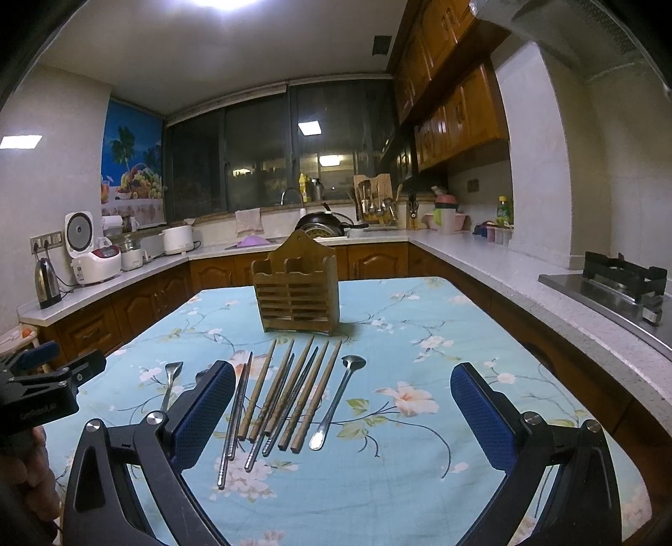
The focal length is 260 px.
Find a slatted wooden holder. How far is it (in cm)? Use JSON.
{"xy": [295, 283], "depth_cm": 42.3}
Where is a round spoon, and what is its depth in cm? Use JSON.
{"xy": [353, 363], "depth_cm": 34.4}
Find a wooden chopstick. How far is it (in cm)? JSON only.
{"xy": [290, 427], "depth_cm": 23.4}
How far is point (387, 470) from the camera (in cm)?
17.6
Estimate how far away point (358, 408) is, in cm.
25.8
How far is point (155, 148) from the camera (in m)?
1.645
